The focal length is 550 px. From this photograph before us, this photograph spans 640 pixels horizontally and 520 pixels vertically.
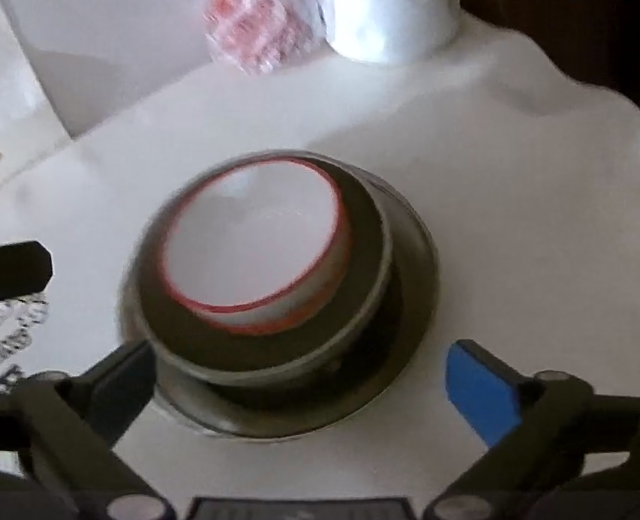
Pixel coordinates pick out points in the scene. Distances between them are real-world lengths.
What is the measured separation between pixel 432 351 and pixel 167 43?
13.35 inches

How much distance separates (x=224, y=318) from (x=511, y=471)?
182 millimetres

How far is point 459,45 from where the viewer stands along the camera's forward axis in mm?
407

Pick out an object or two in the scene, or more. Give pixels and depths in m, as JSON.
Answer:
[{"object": "steel dishes", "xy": [392, 338], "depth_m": 0.251}]

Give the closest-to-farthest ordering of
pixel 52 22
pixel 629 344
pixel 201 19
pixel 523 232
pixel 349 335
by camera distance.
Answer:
pixel 349 335, pixel 629 344, pixel 523 232, pixel 52 22, pixel 201 19

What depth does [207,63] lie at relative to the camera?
46.4cm

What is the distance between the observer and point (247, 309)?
23.1 centimetres

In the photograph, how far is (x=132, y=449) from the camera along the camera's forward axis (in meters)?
0.280

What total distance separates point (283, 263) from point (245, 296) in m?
0.022

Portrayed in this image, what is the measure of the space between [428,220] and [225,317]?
0.149 meters

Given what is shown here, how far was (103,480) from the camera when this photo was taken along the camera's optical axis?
0.063 meters

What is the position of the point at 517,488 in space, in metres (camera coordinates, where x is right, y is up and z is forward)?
(0.025, -0.029, 0.063)

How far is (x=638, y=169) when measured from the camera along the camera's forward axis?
0.311 metres

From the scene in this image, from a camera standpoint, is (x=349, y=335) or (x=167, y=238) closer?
(x=349, y=335)

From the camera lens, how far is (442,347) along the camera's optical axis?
0.280 meters

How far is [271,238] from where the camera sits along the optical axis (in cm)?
25.0

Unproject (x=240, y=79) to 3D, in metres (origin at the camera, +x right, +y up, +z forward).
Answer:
(-0.066, 0.149, 0.440)
